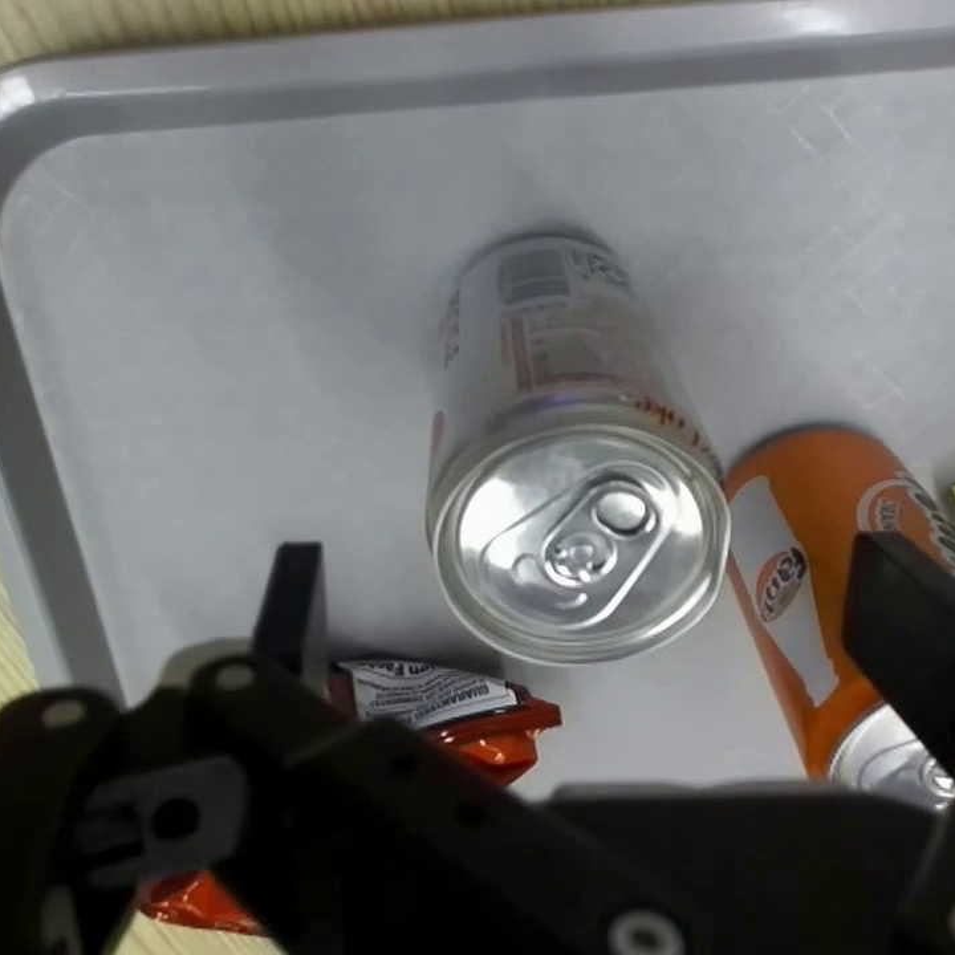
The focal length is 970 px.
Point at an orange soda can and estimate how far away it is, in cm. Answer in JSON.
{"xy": [823, 486], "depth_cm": 24.8}
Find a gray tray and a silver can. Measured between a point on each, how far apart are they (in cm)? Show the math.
Gray tray: at (910, 194), depth ≈ 23.9 cm
Silver can: at (574, 508), depth ≈ 17.1 cm
Gap in the image plane ≈ 12.1 cm
Depth gap = 23.9 − 17.1 = 6.8 cm
Total distance = √(gap in the image plane² + depth gap²) = √(12.1² + 6.8²) = 13.9 cm
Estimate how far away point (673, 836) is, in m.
0.09
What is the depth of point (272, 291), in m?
0.26
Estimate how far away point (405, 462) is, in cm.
28.0
